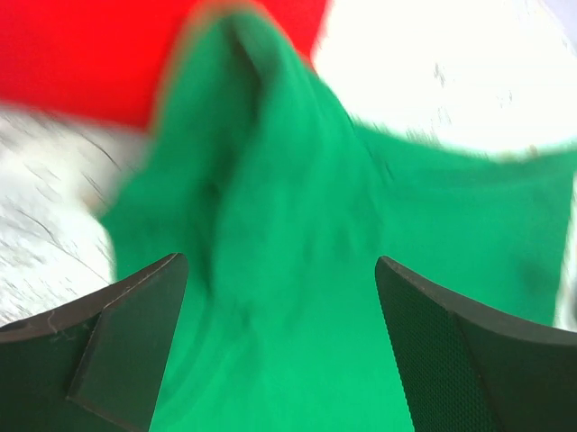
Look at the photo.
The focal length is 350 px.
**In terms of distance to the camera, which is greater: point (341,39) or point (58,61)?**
Farther: point (341,39)

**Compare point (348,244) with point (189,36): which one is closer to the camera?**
Should be point (189,36).

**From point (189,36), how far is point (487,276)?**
It comes to 16.2 in.

